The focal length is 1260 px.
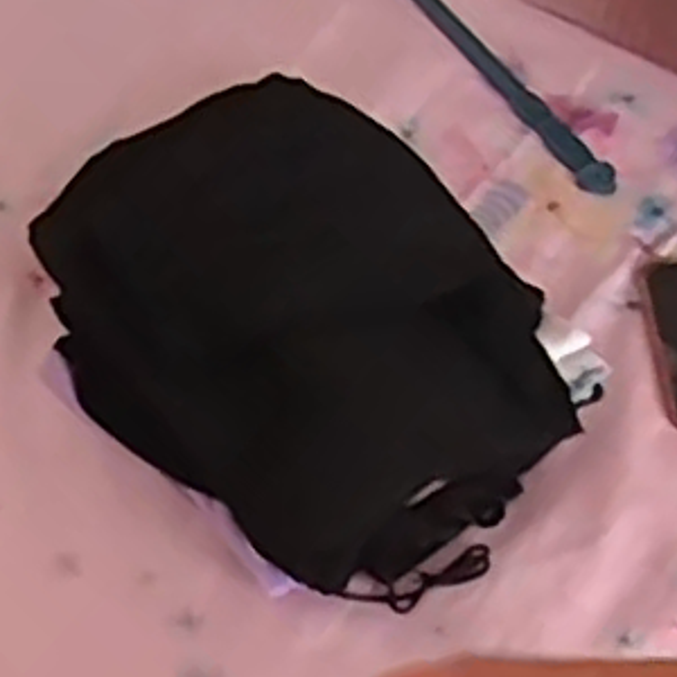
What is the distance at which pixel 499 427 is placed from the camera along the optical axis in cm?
80.0

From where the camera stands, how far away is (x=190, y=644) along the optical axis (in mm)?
838

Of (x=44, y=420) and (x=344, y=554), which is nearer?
(x=344, y=554)

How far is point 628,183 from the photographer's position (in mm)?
1094

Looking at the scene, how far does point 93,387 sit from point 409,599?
277 mm

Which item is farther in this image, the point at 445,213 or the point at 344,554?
the point at 445,213

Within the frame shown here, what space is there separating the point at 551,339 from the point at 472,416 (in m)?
0.105

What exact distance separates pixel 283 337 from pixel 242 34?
0.444m

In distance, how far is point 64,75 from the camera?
116.5cm

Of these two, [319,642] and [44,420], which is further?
[44,420]

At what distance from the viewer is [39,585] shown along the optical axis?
868 millimetres

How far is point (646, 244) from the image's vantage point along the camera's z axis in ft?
3.500

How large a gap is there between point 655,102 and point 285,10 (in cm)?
35.0

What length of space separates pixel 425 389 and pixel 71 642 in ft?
0.963

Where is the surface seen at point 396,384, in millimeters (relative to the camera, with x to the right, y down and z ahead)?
(37, 30, 812)

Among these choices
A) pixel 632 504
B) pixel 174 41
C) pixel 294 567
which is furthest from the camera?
pixel 174 41

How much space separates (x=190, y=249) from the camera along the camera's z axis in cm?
85.3

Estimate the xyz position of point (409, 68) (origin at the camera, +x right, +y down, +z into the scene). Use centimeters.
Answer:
(6.5, -24.6, 115.6)

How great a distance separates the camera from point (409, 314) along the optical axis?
0.803 meters

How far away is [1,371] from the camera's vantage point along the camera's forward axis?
95.2cm

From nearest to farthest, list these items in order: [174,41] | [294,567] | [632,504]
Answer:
[294,567] → [632,504] → [174,41]

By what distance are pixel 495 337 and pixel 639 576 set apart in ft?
0.656

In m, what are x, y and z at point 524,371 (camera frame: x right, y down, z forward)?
(0.122, 0.021, 0.828)
